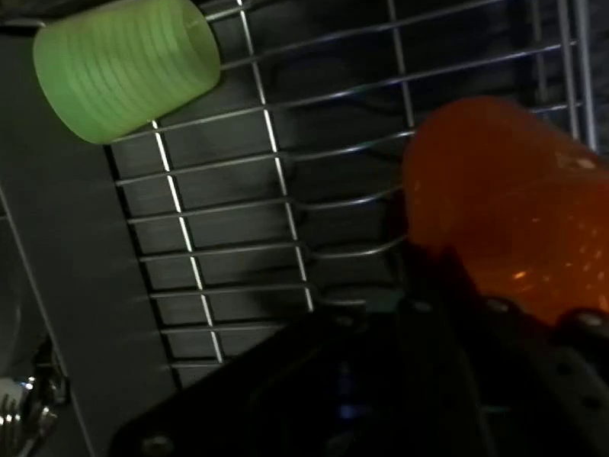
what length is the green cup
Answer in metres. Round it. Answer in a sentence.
Judging from the image, the green cup is about 0.10 metres long.
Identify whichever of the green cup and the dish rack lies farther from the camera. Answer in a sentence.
Of the pair the green cup and the dish rack, the one farther out is the dish rack.
